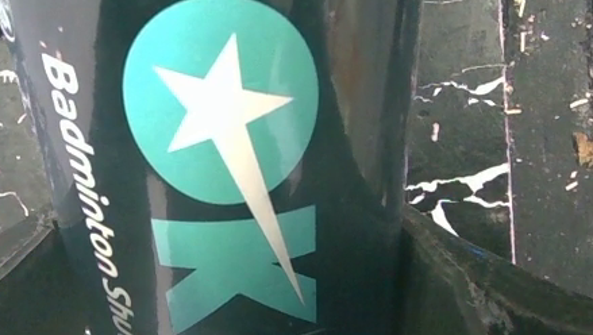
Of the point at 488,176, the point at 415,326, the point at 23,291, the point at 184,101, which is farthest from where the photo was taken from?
the point at 488,176

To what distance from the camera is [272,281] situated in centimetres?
9.1

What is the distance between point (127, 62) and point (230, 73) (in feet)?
0.04

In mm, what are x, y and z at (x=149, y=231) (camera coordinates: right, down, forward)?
(-22, 9, 85)

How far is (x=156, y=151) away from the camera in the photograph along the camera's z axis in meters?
0.08

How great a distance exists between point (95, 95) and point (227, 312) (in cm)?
4.1

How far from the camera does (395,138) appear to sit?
0.09 meters

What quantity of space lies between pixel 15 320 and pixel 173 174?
0.04m

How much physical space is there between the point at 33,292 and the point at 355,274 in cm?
5.6

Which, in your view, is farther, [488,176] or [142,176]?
[488,176]

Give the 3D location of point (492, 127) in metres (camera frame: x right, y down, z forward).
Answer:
(0.076, -0.016, 0.238)

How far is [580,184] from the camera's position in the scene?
0.24 metres

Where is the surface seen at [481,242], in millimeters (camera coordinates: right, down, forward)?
(73, 30, 244)

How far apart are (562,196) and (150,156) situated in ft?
0.67

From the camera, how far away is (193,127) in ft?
0.25

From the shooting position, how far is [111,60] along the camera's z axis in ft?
0.23

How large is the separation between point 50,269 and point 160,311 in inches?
1.08

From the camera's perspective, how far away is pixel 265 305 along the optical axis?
0.308ft

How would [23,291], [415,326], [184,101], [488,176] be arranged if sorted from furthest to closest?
[488,176], [415,326], [23,291], [184,101]

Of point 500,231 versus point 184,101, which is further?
point 500,231

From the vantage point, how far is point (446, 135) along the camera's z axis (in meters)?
0.24

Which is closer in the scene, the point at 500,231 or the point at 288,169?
the point at 288,169

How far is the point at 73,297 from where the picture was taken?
0.396 ft
